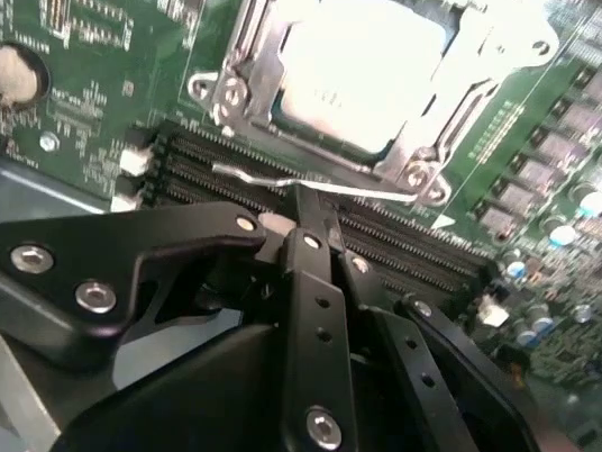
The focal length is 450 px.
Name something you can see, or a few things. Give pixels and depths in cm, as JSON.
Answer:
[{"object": "motherboard", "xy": [87, 35], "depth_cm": 15.2}, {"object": "cpu", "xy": [363, 68], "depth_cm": 14.1}]

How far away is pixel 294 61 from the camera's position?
0.468 feet

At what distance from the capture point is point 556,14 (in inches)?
5.29

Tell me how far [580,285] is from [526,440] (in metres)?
0.122

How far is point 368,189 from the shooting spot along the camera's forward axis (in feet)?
0.558

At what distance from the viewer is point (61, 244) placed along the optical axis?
0.073m

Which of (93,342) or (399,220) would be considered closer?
(93,342)

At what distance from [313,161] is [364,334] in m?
0.080

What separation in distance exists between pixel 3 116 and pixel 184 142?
78 mm

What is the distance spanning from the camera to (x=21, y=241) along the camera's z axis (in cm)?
7.0

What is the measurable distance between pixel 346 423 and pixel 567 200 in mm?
141

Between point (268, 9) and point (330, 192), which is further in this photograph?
point (330, 192)

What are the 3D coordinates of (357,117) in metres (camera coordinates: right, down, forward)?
(0.019, -0.036, 0.150)

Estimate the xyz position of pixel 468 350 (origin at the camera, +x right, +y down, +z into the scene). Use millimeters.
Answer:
(41, 30, 110)

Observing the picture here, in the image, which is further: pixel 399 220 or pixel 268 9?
pixel 399 220

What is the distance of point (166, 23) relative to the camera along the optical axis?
147mm

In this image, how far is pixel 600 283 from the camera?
0.183 meters

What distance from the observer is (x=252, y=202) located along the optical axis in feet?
0.585
